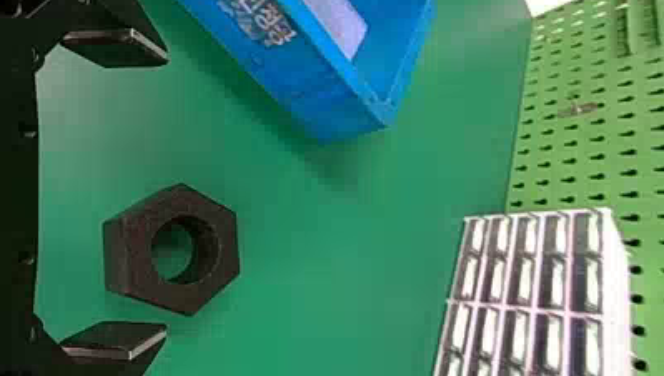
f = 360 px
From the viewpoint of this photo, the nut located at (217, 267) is 11 inches away.
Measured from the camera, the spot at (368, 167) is 19 inches away.
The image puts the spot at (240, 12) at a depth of 13 inches.
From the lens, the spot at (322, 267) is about 16 inches away.
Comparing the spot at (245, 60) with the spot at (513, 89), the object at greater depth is the spot at (513, 89).
